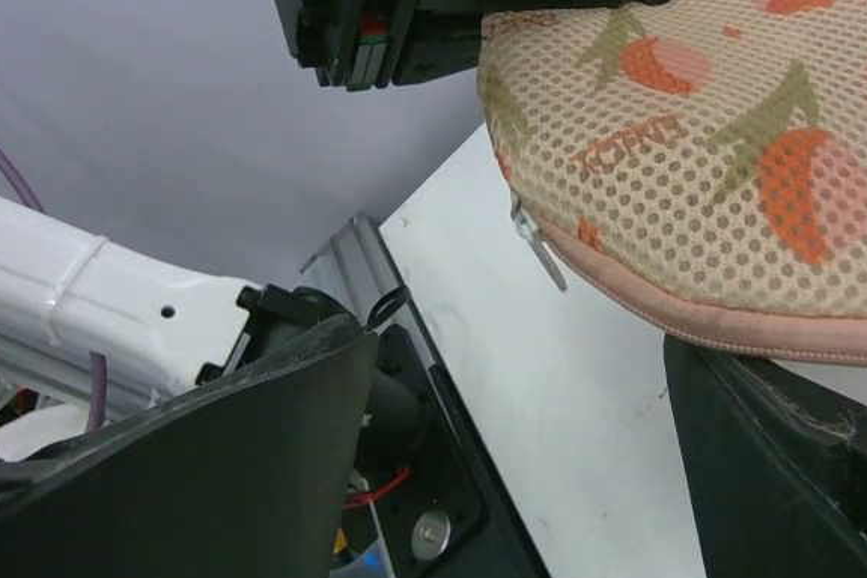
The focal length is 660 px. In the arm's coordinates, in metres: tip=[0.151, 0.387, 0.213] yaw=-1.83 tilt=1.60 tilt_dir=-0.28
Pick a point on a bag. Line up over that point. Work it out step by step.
Bag: pixel (837, 154)
Where the gripper would land: (805, 561)
Gap right in the image ≈ 0.076 m
Gap up in the image ≈ 0.014 m
Image right, in the arm's axes = (cos(yaw), sin(yaw)) = (cos(-1.83), sin(-1.83)) = (-0.256, -0.967)
Image up, in the arm's axes = (-sin(yaw), cos(yaw)) = (0.967, -0.256)
Move = gap right * image right + gap up * image up = 0.076 * (-0.256, -0.967) + 0.014 * (0.967, -0.256) = (-0.006, -0.077) m
New position = tip + move = (0.151, 0.387) + (-0.006, -0.077) = (0.145, 0.310) m
Distance to move = sqrt((-0.006)^2 + (-0.077)^2) = 0.077 m
Lined up before moving (within 0.02 m)? 0.077 >= 0.02, so no
